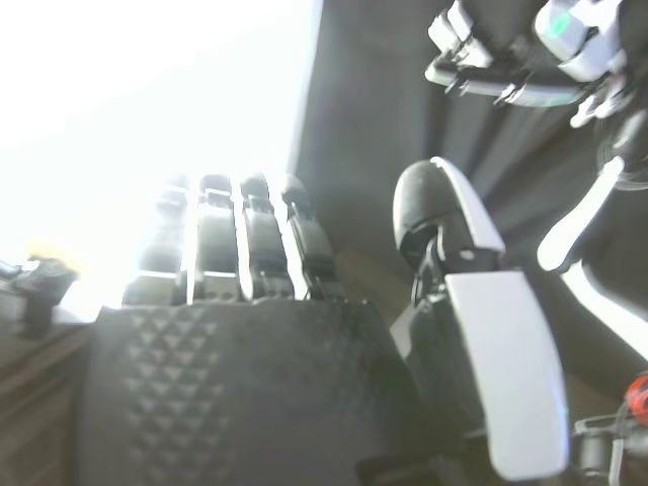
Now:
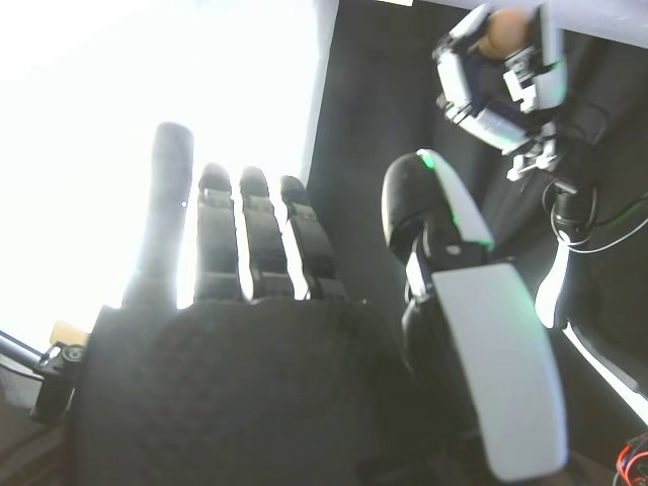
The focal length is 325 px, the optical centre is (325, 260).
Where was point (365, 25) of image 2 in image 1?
out of view
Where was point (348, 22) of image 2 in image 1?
out of view
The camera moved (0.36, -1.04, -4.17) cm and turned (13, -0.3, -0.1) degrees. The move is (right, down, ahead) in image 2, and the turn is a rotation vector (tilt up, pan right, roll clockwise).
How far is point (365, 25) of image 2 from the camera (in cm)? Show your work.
In image 1: out of view, so can't triangulate
Depth by eye ≈ 66.9 cm
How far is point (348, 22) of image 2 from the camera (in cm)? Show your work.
In image 1: out of view, so can't triangulate
Depth by eye ≈ 66.7 cm
